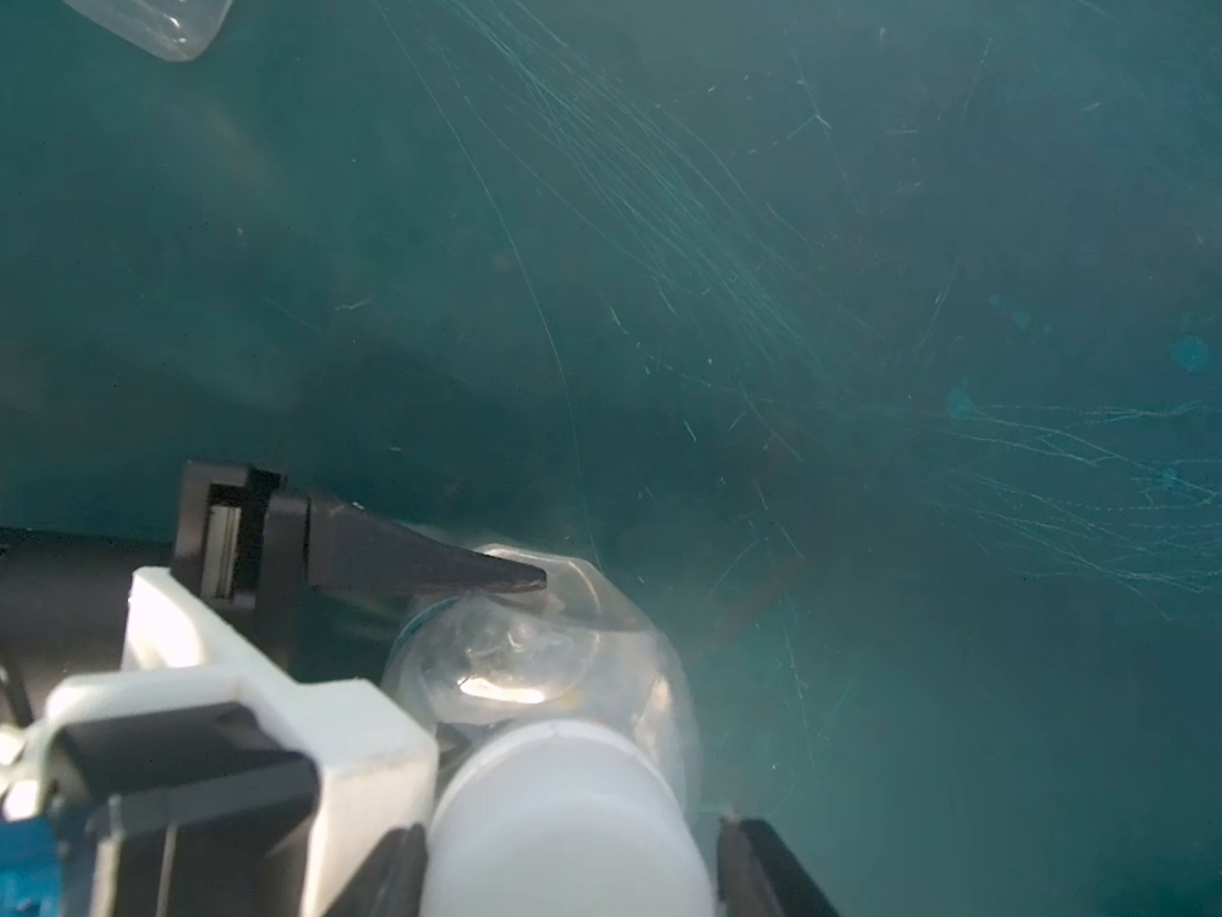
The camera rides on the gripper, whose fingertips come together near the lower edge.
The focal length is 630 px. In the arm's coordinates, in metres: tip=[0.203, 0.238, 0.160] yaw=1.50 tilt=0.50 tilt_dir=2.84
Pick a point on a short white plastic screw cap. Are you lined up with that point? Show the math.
Short white plastic screw cap: at (567, 915)
Spot straight below the gripper: (566, 868)
Offset right in the picture ≈ -0.001 m
Offset up in the picture ≈ -0.002 m
Picture right, in the arm's axes = (cos(yaw), sin(yaw)) = (cos(1.50), sin(1.50)) = (0.071, 0.997)
Picture up, in the arm's axes = (-sin(yaw), cos(yaw)) = (-0.997, 0.071)
Move = offset right × picture right + offset up × picture up = -0.001 × (0.071, 0.997) + (-0.002) × (-0.997, 0.071) = (0.002, -0.001) m
Goal = tip + move = (0.203, 0.238) + (0.002, -0.001) = (0.205, 0.237) m
Length of the move = √(0.002² + (-0.001)²) = 0.002 m
Lined up (within 0.02 m)? 0.002 < 0.02, so yes
